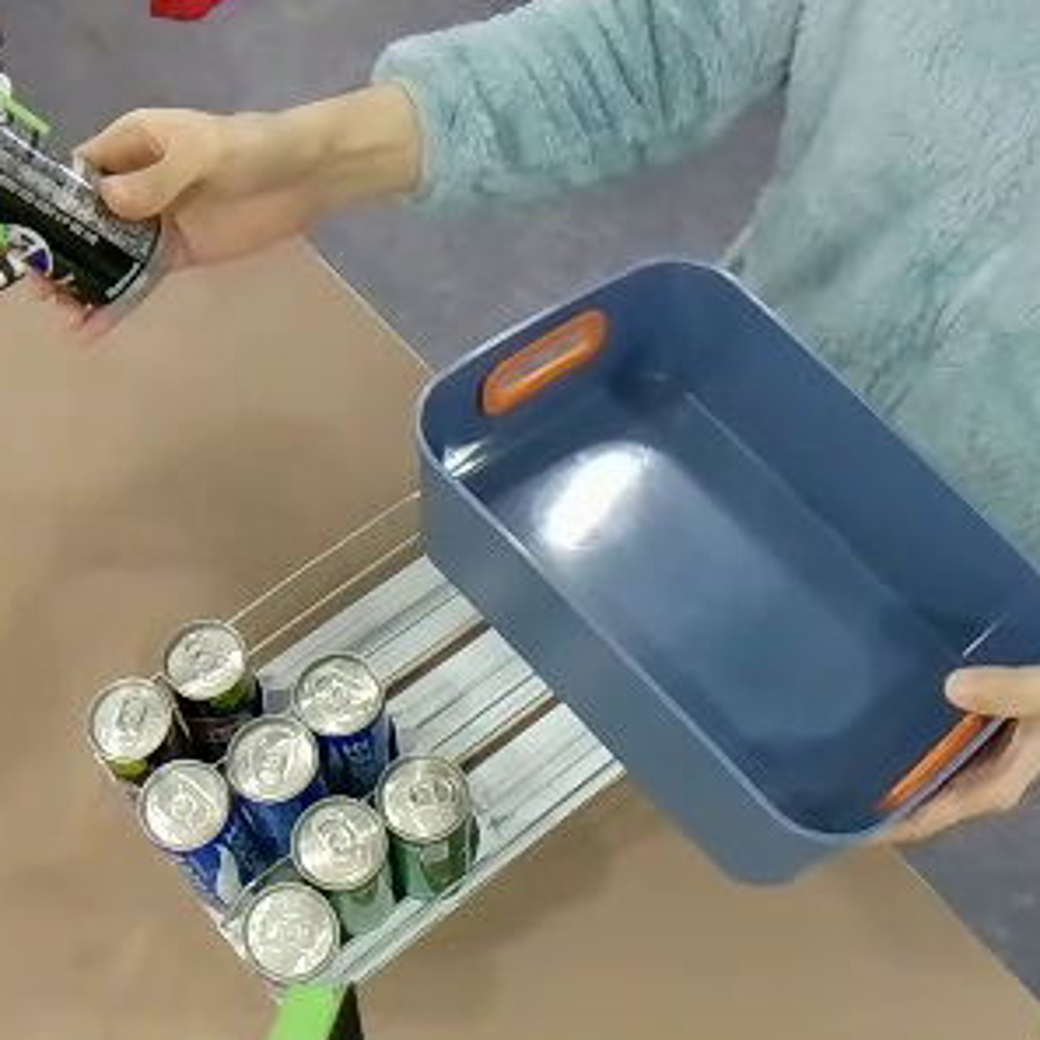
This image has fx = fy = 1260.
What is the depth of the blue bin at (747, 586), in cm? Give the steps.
Physical size ~ 30.0 cm
Edge pixels: (502, 341), (940, 779)
Apparent size = sqrt((940 - 502)**2 + (779 - 341)**2) = 619 px
Distance from the camera = focal length * physical size / apparent size = 1260 * 30.0 / 619 = 61.1 cm
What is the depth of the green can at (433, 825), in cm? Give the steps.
Physical size ~ 4.8 cm
Edge pixels: (389, 837), (474, 815)
Apparent size = sqrt((474 - 389)**2 + (837 - 815)**2) = 88 px
Distance from the camera = focal length * physical size / apparent size = 1260 * 4.8 / 88 = 68.7 cm
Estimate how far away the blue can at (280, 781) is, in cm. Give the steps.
Physical size ~ 5.0 cm
Edge pixels: (239, 806), (318, 760)
Apparent size = sqrt((318 - 239)**2 + (806 - 760)**2) = 91 px
Distance from the camera = focal length * physical size / apparent size = 1260 * 5.0 / 91 = 69.2 cm
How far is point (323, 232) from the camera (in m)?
2.13
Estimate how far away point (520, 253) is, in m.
2.17
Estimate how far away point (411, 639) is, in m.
0.86
